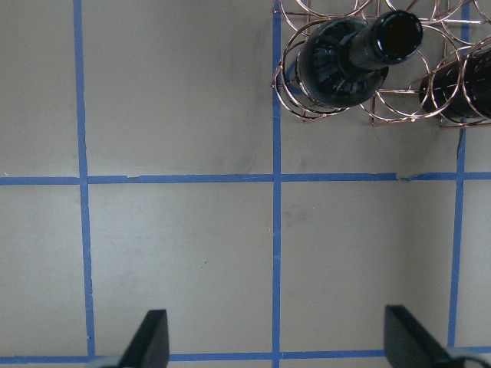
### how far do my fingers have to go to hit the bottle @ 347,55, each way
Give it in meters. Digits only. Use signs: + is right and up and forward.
[+0.055, +0.137, +0.091]

